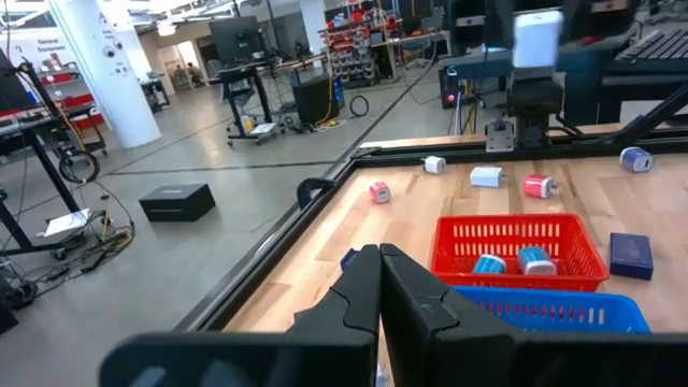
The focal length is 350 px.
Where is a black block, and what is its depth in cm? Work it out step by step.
Location: (177, 203)
Edges: (141, 205), (214, 201)
Span in the image = sqrt((214 - 141)^2 + (205 - 201)^2) = 73 px
True span: about 60.7 cm
Depth = focal length * true span / span in the image = 350 * 60.7 / 73 = 291.0 cm
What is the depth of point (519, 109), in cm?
63.2
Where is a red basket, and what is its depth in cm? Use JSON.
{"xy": [481, 234], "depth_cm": 42.6}
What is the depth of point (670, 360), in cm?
3.6
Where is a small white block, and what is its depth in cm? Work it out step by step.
Location: (486, 175)
Edges: (470, 177), (501, 177)
Span in the image = 501 - 470 = 31 px
True span: about 5.1 cm
Depth = focal length * true span / span in the image = 350 * 5.1 / 31 = 57.6 cm
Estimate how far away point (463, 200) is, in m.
0.579
